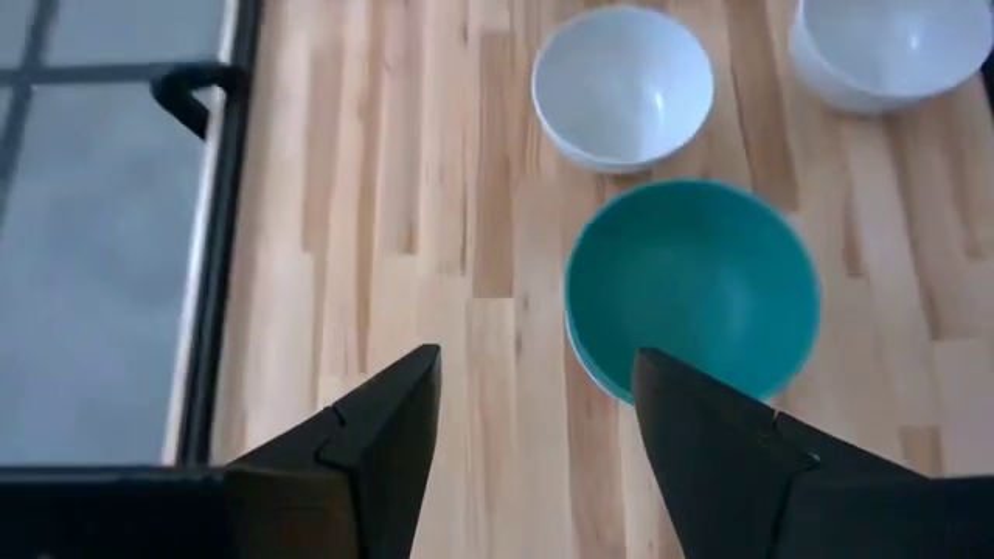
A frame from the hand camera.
Give me the range from the camera to the white bowl at column 623, row 79.
Answer:
47.7 cm
Give me the range from the camera to the teal bowl at column 691, row 278.
Answer:
38.9 cm
Could you tell me the side and height adjustment to line the gripper up with the white bowl at column 623, row 79?
Answer:
right 10.6 cm / up 7.5 cm
